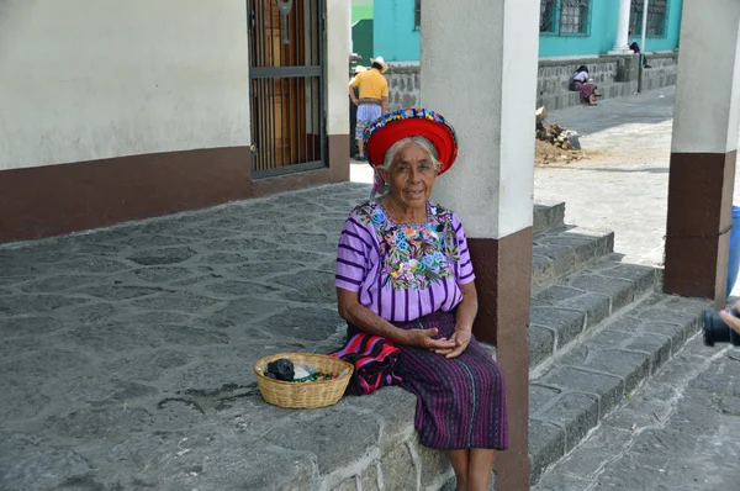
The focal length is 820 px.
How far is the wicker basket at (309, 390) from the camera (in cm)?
292.0
